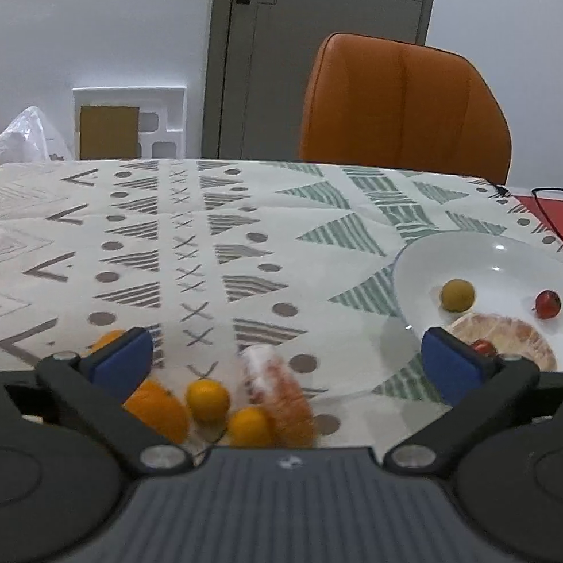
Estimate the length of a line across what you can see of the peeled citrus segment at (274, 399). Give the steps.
Physical span ≈ 2.3 cm
Edge pixels: (260, 408), (300, 385)
Span in pixels = √((300 − 260)² + (408 − 385)²) = 46 px
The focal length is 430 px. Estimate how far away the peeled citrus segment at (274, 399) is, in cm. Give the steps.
Depth = focal length × physical span / span in pixels = 430 × 2.3 / 46 = 21.5 cm
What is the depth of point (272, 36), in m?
1.526
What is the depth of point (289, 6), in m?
1.475
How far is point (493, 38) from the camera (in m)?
1.205
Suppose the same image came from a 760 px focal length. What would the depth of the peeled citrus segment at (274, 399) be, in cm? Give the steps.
Depth = focal length × physical span / span in pixels = 760 × 2.3 / 46 = 38.0 cm
